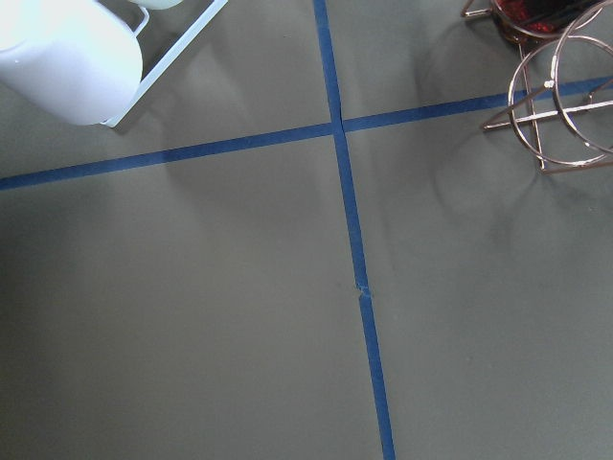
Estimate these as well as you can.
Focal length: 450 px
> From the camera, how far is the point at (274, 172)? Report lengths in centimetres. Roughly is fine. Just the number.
36
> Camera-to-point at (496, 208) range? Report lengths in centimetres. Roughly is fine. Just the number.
35
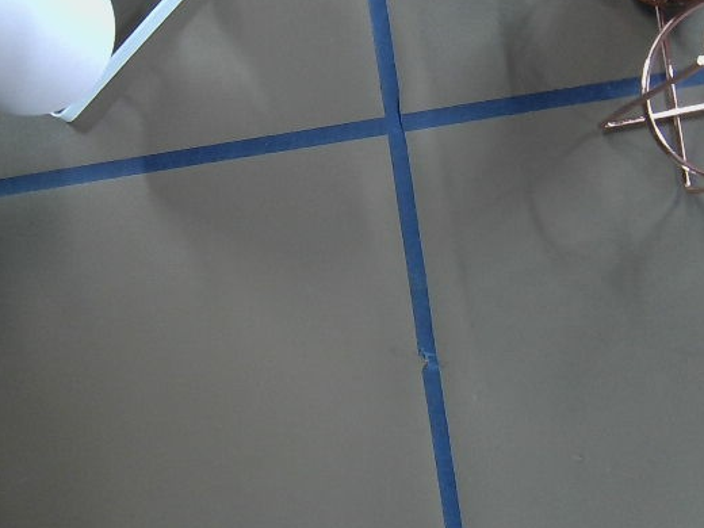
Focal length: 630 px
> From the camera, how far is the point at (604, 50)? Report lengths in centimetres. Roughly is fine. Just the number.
35
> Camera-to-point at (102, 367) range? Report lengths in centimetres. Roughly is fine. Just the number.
36
